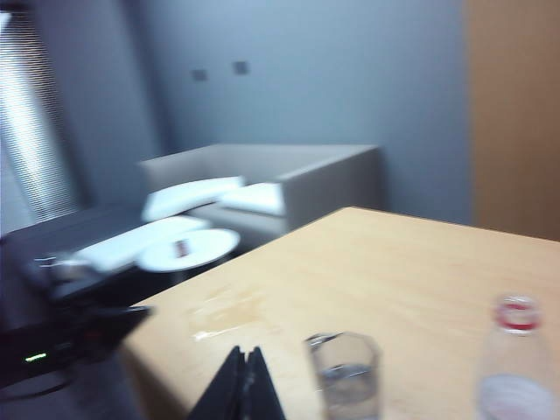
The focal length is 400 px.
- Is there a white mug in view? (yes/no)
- no
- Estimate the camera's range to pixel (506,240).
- 930 millimetres
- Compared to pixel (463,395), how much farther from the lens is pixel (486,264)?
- 314 millimetres
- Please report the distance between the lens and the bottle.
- 312 millimetres
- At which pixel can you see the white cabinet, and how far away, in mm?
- no white cabinet in view
